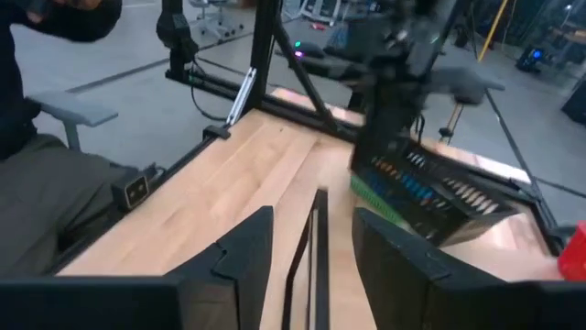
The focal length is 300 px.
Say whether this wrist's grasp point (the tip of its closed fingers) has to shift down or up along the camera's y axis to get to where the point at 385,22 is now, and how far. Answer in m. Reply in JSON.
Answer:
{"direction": "up", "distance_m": 0.161}

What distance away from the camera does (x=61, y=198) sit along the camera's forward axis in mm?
675

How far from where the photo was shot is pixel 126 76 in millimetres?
2568

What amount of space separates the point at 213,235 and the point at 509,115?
4.160 metres

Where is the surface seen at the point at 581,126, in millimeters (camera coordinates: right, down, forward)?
(3659, -509, 3675)

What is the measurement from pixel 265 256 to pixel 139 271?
382mm

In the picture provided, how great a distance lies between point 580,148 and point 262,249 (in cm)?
438.3

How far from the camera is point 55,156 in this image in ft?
2.432

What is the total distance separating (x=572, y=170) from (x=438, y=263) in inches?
145.17

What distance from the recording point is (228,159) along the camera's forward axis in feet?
2.023

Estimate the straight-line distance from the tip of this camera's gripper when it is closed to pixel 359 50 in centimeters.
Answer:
25.6

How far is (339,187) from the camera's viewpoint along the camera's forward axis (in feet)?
2.005

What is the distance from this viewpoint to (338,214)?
55.1cm

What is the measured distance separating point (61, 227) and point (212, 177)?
405 mm

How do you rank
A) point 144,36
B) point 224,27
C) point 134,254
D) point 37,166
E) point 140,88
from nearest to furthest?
point 134,254
point 37,166
point 140,88
point 144,36
point 224,27

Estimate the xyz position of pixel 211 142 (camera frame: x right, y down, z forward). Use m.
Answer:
(-0.172, -0.053, 0.649)

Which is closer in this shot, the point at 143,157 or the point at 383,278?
the point at 383,278

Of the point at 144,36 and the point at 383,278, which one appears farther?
the point at 144,36

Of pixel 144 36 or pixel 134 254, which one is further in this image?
pixel 144 36

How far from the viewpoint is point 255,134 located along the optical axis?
707 mm

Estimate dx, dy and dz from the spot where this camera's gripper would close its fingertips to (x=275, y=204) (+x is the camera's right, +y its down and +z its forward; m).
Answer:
(-0.038, 0.051, 0.428)

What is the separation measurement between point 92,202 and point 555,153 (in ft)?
12.614

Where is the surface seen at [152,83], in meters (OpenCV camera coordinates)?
(-1.191, -0.713, 2.539)

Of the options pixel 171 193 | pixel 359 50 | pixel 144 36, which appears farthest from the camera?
pixel 144 36

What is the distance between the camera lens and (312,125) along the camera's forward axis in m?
0.769

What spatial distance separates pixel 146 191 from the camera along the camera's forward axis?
1.583 feet

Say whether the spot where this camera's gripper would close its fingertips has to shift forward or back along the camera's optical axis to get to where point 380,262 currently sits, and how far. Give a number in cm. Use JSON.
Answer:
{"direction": "back", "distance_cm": 2.9}
